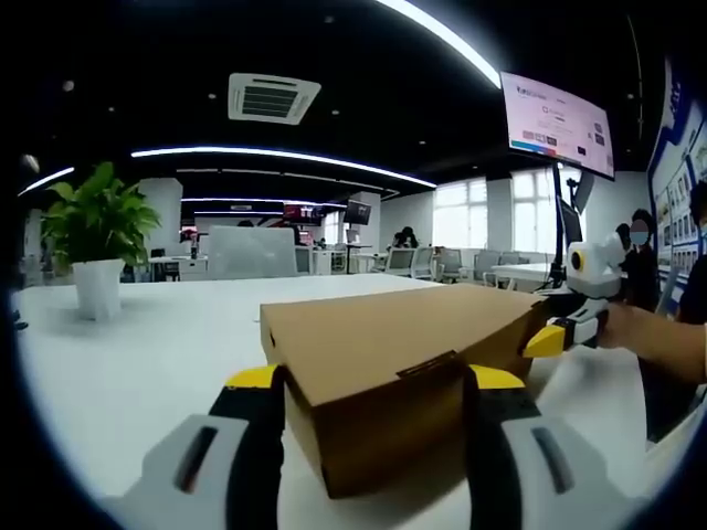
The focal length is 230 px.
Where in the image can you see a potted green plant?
(97, 237)

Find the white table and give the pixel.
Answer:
(133, 353)

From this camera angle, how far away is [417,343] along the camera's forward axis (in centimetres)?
12.4

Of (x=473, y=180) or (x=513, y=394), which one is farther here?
(x=473, y=180)

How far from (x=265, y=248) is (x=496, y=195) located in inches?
202.80

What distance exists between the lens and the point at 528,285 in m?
2.211

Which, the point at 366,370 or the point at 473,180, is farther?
the point at 473,180

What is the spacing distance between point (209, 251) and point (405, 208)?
5.741 meters

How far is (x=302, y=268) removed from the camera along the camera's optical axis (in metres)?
2.435

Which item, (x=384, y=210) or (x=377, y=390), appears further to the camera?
(x=384, y=210)

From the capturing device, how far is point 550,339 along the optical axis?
161mm

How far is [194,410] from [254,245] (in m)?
0.994

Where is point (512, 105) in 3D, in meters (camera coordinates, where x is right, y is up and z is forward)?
(0.526, 0.603, 0.588)

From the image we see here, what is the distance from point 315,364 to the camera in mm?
98

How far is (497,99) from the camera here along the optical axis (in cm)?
205.2

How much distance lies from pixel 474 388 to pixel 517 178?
18.204 feet

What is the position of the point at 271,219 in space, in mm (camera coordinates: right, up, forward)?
(-2570, 1247, 5553)

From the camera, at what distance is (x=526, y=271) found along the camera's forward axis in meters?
1.789

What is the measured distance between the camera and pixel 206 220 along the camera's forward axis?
189.74 inches

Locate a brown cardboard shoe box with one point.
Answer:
[409,326]
